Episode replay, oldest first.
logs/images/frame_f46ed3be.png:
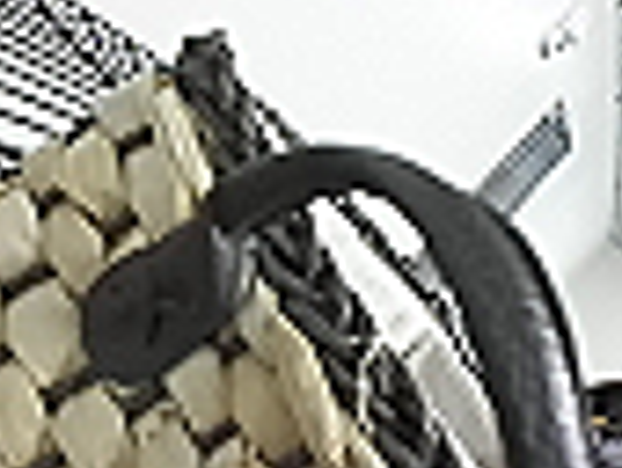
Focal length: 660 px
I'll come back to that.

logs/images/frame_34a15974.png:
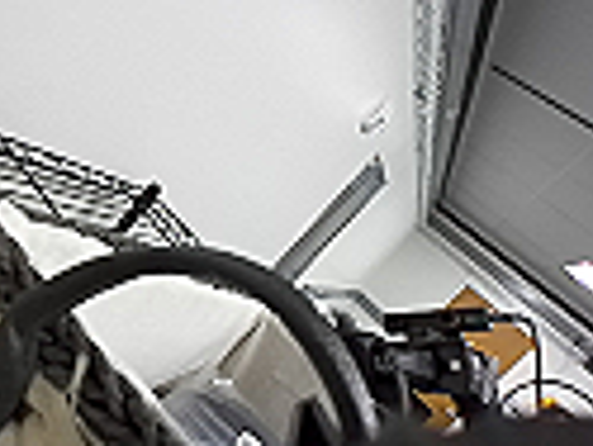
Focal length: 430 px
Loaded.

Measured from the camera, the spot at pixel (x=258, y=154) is 1.08m away.
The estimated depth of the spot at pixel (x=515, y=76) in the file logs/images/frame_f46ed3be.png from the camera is 1.43m.
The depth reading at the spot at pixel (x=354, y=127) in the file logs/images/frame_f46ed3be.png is 1.13m.
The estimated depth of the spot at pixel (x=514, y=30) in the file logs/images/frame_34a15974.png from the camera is 1.70m.
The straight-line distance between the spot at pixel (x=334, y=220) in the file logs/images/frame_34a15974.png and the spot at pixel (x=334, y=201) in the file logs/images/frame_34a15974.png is 0.13m.
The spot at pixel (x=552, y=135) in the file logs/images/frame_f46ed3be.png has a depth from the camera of 1.83m.
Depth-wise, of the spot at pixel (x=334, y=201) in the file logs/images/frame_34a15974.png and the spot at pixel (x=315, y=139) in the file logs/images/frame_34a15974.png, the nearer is the spot at pixel (x=315, y=139) in the file logs/images/frame_34a15974.png.
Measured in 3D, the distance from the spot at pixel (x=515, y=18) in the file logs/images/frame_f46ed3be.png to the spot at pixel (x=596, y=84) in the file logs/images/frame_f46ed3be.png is 0.67m.
